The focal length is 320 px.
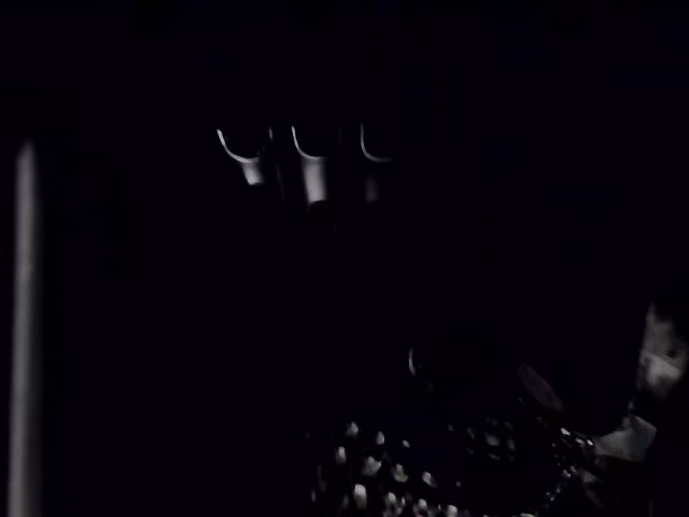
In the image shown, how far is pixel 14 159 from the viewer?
0.269 feet

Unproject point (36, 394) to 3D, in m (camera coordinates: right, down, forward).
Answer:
(-0.063, 0.025, 0.064)

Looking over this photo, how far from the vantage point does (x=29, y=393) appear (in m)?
0.066

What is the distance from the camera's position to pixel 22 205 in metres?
0.070

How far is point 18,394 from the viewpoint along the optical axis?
0.067m

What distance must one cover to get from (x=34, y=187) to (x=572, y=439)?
0.130m

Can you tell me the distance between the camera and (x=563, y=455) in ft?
0.210

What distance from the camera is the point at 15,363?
0.064 metres

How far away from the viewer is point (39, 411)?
69 millimetres

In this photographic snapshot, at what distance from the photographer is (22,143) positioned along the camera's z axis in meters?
0.085

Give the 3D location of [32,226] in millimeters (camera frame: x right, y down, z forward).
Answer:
(-56, -7, 57)

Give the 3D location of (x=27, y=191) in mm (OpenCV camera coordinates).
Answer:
(-73, -17, 73)

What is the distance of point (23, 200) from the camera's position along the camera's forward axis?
0.233 feet
